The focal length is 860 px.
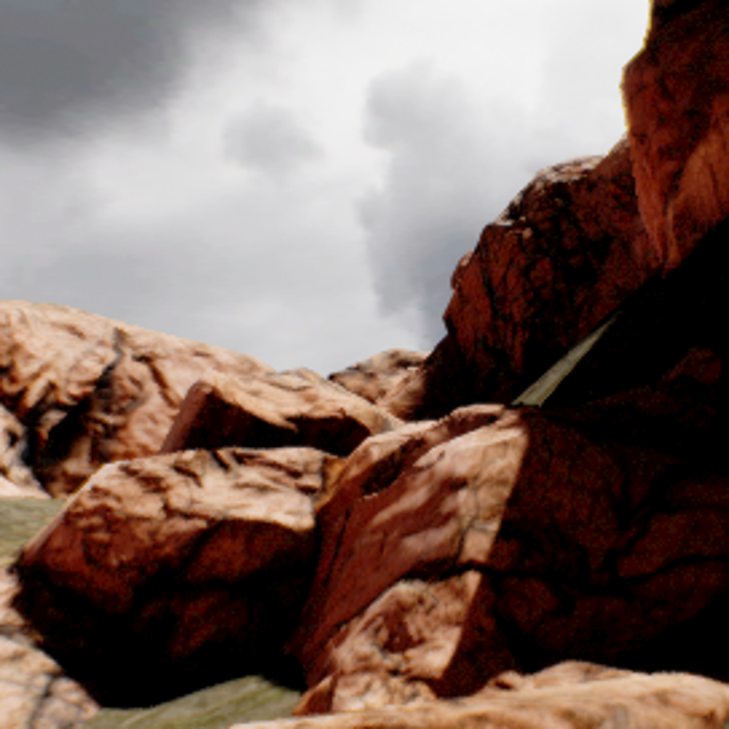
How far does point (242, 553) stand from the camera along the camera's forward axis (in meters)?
17.3

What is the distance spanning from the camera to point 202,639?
17018 millimetres

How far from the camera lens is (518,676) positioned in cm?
1012

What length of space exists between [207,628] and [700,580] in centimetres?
1000

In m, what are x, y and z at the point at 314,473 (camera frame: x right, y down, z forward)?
(-1.01, 2.37, 19.56)

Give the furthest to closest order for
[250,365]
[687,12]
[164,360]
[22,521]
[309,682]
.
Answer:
[250,365] → [164,360] → [22,521] → [687,12] → [309,682]

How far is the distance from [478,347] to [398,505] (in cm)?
3075

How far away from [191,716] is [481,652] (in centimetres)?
591

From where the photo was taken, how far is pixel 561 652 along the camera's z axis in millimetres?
10406

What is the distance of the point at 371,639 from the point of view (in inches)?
472

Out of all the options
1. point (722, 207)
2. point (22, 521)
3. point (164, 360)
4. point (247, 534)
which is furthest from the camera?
point (164, 360)

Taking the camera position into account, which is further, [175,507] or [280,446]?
[280,446]

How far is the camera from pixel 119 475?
19.4 metres

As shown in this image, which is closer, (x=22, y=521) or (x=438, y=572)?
(x=438, y=572)

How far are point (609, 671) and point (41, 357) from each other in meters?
58.4

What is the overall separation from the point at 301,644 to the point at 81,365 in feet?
172

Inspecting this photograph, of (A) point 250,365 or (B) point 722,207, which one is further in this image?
(A) point 250,365

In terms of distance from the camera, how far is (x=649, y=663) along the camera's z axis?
30.8 ft

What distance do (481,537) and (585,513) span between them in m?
1.56

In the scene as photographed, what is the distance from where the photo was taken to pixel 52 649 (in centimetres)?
1700

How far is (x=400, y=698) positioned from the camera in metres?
10.4

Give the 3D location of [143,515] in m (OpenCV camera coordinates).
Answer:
(-4.38, 3.01, 18.23)

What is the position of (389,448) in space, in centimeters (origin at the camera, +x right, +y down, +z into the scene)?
(59, 168, 1765)
